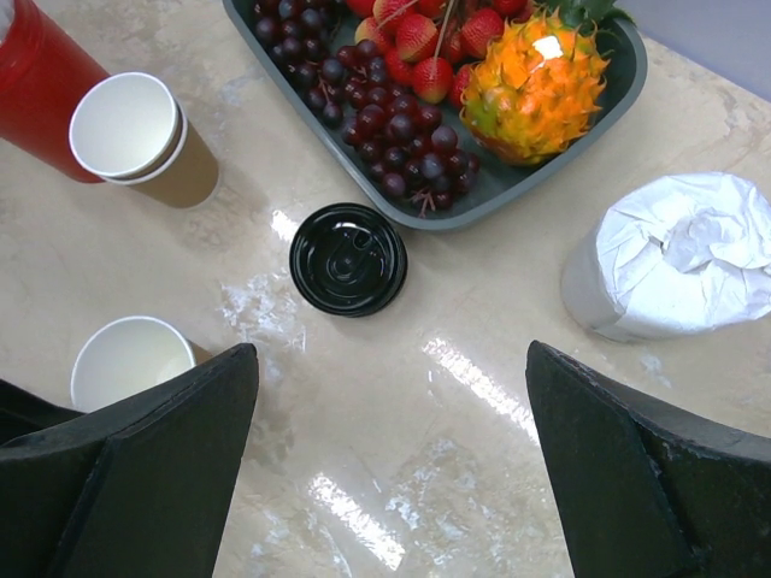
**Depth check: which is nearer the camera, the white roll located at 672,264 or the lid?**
The white roll.

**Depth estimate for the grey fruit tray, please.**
37.4 cm.

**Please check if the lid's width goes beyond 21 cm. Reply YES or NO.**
NO.

